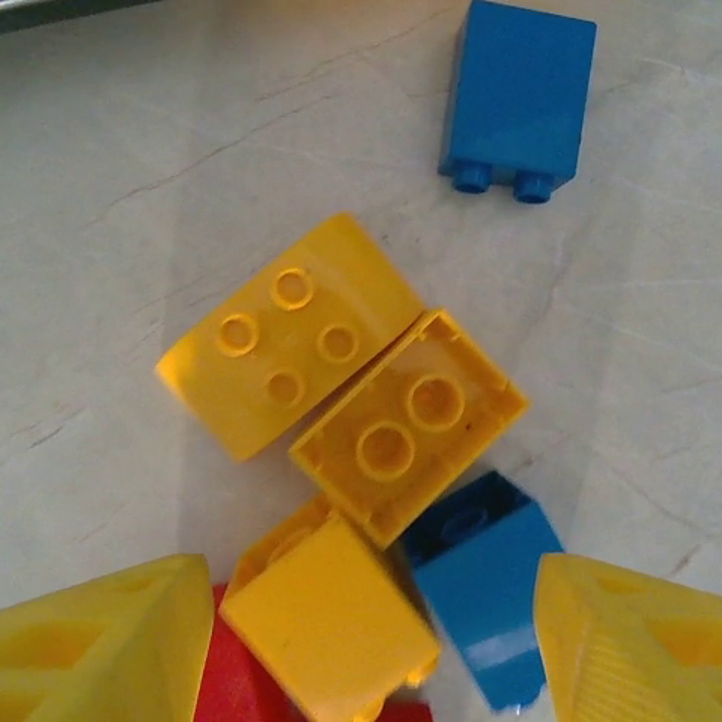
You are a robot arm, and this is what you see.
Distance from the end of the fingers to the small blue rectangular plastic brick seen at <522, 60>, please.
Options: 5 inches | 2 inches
5 inches
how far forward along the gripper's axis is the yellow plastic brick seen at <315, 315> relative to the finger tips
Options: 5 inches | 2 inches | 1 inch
2 inches
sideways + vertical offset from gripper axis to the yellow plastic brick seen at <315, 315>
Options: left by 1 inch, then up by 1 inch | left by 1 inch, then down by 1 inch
left by 1 inch, then up by 1 inch
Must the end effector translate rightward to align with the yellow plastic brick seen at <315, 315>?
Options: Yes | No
No
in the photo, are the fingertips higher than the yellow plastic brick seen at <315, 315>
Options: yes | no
no
